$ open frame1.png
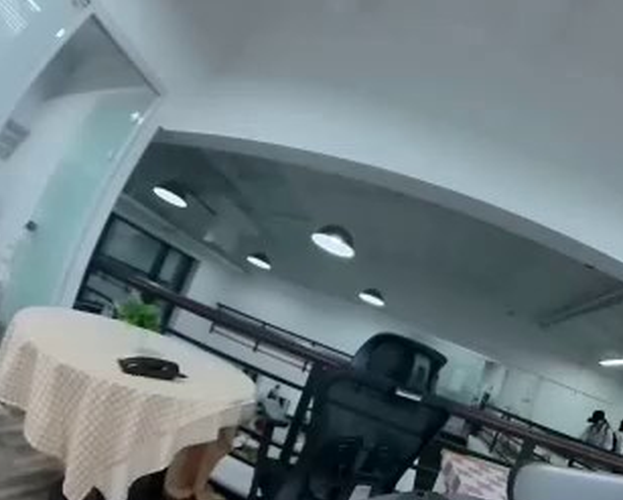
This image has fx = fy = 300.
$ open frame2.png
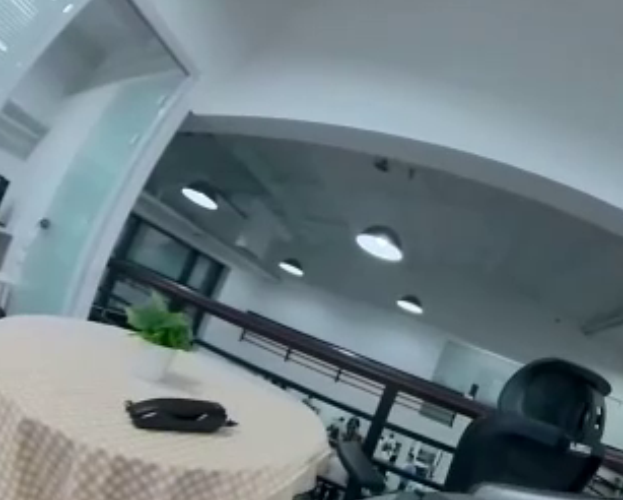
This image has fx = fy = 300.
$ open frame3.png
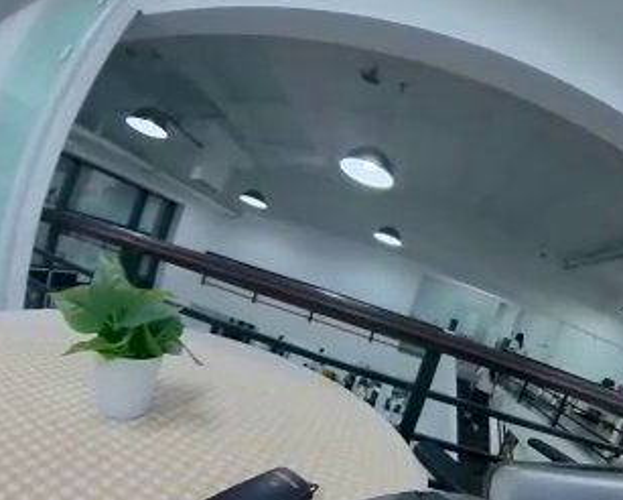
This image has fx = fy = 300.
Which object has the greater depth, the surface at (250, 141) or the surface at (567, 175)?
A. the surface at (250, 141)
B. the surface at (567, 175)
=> A.
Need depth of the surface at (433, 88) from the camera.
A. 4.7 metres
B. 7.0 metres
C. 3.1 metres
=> C.
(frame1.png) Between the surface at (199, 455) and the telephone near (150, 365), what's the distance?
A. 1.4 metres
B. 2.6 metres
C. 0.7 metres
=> C.
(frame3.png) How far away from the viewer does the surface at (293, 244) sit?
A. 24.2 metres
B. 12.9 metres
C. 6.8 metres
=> C.
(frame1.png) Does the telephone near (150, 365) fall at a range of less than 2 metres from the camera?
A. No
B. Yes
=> B.
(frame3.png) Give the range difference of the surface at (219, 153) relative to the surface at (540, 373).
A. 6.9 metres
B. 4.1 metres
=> B.
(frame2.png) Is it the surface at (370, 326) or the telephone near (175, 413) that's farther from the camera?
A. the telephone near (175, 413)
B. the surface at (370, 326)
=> B.
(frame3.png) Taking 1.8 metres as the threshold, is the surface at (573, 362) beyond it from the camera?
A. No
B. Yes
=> B.
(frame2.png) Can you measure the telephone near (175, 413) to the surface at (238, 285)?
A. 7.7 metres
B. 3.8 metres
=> A.
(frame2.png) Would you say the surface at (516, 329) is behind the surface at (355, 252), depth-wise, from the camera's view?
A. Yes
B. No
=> B.
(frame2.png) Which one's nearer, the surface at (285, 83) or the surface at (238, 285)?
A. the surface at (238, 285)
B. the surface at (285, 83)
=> B.
